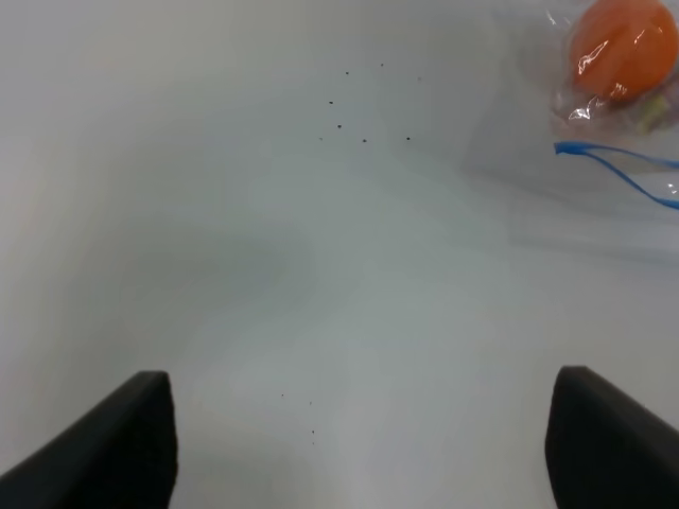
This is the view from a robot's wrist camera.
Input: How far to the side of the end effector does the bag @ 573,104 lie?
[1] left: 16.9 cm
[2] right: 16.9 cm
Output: [2] right: 16.9 cm
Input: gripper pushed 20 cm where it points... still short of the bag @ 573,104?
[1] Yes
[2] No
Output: [1] Yes
